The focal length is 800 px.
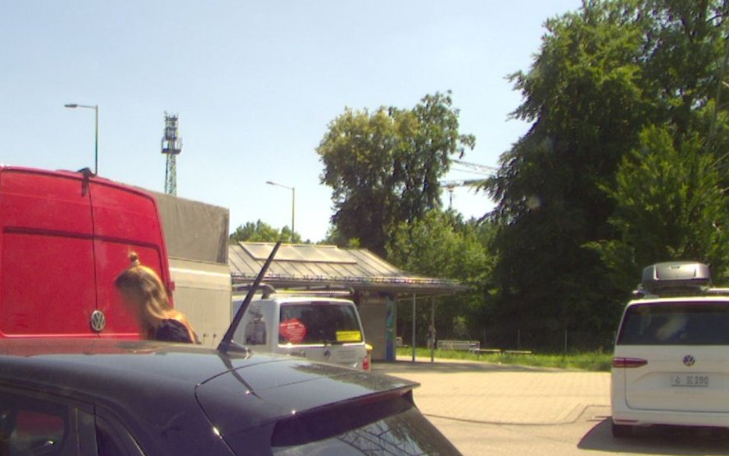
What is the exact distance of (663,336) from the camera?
10.9m

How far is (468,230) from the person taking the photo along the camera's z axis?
6920cm

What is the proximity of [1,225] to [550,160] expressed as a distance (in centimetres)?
4983

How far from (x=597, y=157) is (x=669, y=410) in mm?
46904

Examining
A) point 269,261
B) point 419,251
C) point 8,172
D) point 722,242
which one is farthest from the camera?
point 419,251

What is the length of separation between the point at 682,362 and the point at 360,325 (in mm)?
4179

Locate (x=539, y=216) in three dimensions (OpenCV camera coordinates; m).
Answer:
(10.75, -0.56, 53.74)

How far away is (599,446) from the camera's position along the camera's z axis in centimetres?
1069

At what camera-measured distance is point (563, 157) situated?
53617mm

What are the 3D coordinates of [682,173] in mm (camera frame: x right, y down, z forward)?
(12236, -1887, 34596)

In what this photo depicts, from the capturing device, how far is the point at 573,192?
56448mm

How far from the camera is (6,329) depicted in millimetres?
4645

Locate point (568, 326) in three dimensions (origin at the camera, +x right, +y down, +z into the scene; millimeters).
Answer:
(12623, 6075, 53267)

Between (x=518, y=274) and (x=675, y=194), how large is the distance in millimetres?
25532

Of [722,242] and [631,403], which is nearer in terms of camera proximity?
[631,403]

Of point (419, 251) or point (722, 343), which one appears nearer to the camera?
point (722, 343)

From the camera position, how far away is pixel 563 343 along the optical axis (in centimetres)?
5470

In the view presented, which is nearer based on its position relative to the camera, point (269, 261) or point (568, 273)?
point (269, 261)

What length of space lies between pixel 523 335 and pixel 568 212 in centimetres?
1003

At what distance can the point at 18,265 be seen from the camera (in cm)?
478

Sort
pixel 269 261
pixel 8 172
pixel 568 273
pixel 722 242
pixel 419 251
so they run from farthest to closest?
1. pixel 568 273
2. pixel 419 251
3. pixel 722 242
4. pixel 269 261
5. pixel 8 172

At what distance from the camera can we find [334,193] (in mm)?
69588

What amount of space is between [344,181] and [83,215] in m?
59.1
